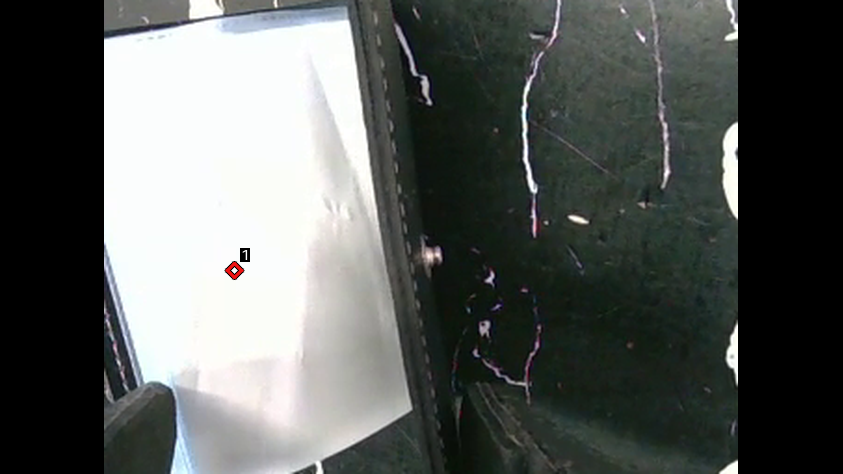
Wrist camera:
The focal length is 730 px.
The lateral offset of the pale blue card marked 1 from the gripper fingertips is 1.6 cm to the left.
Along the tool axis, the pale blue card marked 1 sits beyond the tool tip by 1.7 cm.
